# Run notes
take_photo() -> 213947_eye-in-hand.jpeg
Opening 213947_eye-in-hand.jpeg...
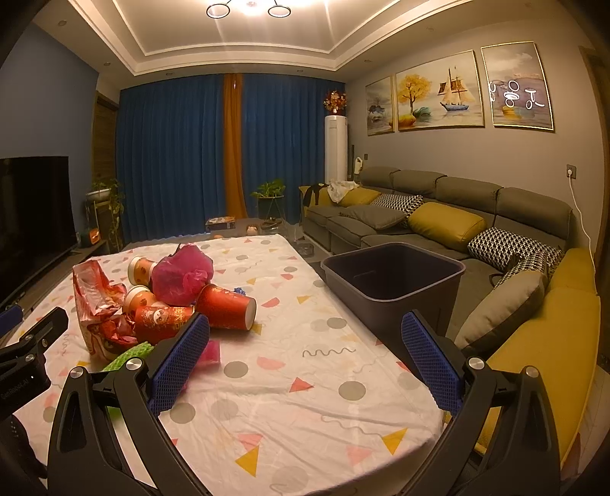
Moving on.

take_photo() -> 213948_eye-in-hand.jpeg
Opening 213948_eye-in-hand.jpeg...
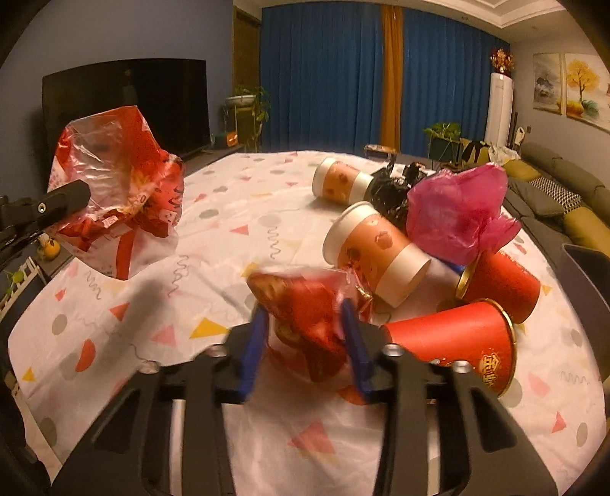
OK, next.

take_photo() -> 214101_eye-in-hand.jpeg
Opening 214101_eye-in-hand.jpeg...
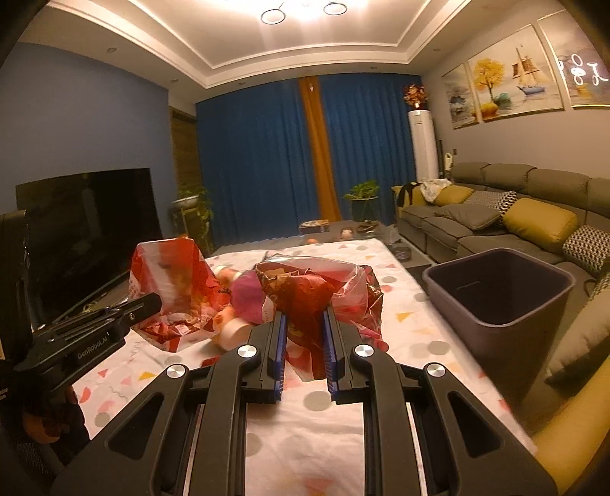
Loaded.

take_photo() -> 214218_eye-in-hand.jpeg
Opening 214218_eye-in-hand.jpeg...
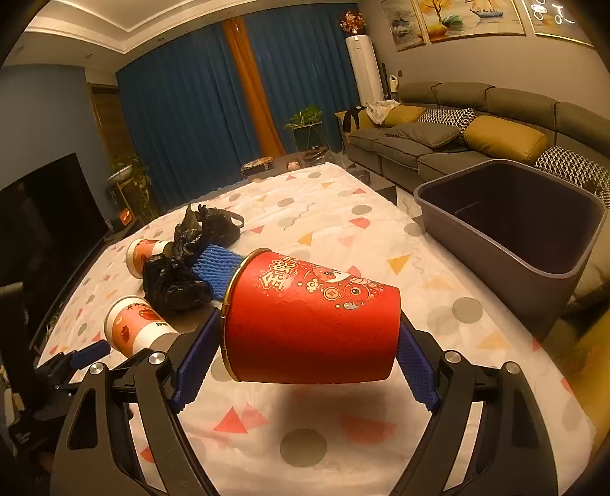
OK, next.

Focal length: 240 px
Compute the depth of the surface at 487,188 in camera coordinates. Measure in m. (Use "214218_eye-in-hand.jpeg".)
About 0.29 metres
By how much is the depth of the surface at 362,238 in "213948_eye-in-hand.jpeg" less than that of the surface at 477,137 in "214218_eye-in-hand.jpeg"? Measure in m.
0.97 metres
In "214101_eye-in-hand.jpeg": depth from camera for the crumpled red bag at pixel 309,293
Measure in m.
About 0.11 metres
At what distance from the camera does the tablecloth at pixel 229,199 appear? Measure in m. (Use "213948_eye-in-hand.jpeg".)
About 0.38 metres
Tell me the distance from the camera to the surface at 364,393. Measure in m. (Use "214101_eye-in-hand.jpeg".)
About 0.06 metres
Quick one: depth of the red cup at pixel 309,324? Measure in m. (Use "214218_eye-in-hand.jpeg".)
About 0.10 metres
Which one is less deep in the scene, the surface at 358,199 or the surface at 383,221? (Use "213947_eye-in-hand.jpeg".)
The surface at 383,221
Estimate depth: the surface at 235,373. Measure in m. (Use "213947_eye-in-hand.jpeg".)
About 0.26 metres
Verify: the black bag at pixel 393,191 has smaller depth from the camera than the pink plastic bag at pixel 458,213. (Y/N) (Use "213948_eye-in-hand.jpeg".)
N
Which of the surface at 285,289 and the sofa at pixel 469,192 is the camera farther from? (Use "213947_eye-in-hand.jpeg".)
The sofa at pixel 469,192
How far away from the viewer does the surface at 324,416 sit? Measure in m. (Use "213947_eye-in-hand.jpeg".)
About 0.20 metres
